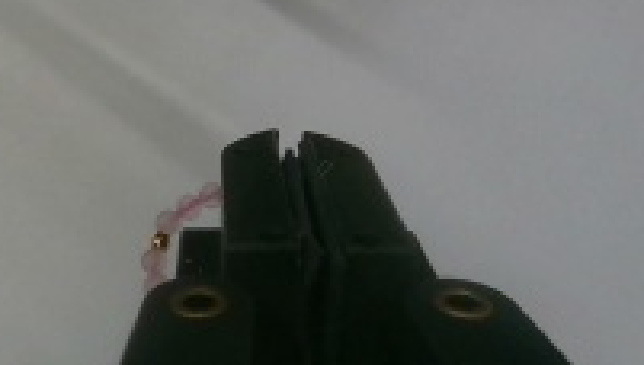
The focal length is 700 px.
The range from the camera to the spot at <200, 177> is 209 mm.
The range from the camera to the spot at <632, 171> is 234 mm.
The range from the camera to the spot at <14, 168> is 200 mm.
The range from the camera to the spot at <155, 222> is 196 mm.
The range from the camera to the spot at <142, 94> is 219 mm.
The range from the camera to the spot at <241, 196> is 88 mm.
